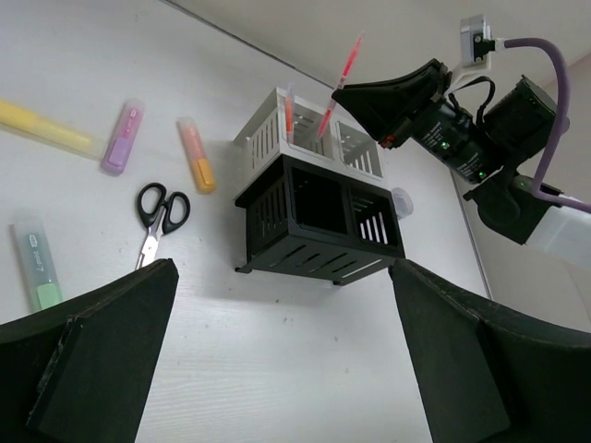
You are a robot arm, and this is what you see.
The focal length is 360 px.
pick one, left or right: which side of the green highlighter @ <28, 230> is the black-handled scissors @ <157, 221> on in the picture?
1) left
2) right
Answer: 2
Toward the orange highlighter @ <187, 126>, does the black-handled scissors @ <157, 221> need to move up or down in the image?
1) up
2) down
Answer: 1
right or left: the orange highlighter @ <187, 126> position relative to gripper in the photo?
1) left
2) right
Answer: 1
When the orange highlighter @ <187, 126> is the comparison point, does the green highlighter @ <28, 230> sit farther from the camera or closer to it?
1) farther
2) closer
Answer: 2
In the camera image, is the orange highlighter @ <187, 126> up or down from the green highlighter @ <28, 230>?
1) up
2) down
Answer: 1
